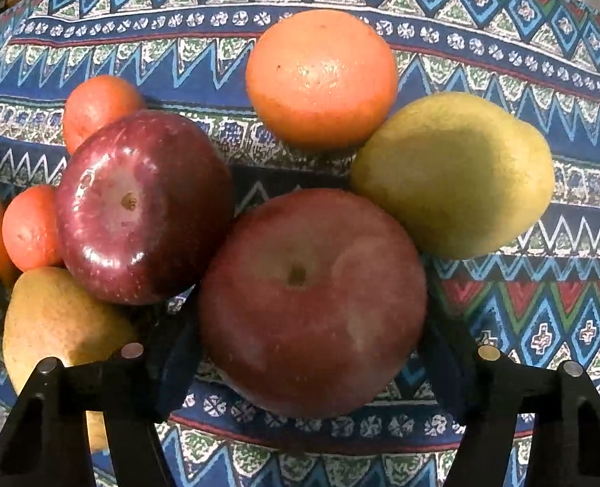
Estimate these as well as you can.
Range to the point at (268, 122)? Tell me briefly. Estimated at 11.5cm.
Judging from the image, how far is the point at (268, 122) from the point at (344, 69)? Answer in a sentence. It's about 3.6cm.
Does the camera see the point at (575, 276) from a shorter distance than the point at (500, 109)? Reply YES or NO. NO
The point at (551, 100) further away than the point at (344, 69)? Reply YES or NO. YES
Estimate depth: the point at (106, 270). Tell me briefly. Somewhere near 8.8cm.
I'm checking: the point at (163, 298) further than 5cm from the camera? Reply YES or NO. YES
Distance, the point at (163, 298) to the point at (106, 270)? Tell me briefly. Somewhere around 2.1cm.
